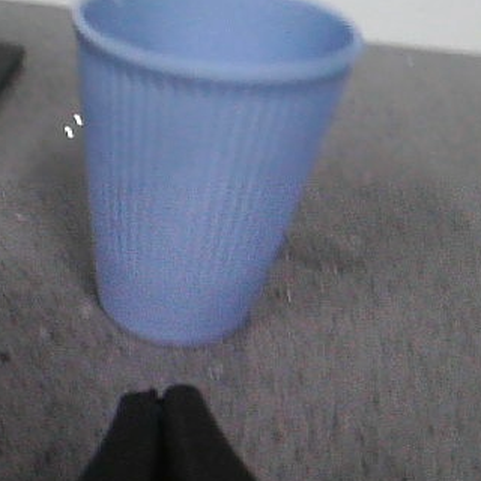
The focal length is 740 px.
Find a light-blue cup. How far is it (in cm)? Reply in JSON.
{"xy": [214, 78], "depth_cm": 18.0}
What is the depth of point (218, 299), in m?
0.23
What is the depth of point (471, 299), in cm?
28.8
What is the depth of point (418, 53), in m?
0.51
